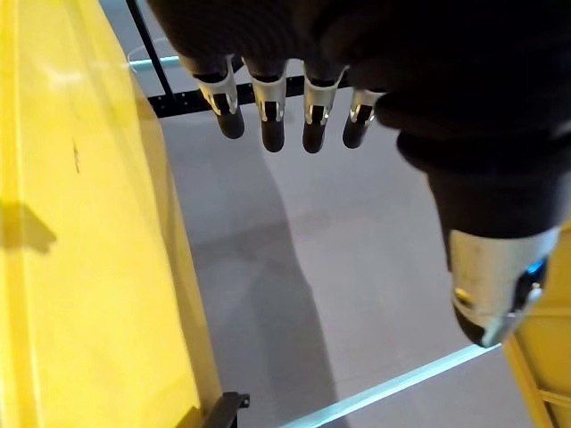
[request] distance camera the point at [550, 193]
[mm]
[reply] 62 mm.
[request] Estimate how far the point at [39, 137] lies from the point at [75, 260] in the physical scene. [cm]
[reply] 8.5 cm.
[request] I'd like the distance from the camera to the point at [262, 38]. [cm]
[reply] 6.3 cm.
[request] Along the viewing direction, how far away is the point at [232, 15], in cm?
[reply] 6.0 cm.
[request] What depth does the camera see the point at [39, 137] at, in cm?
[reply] 18.5 cm.
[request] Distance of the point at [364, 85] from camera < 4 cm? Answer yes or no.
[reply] No.
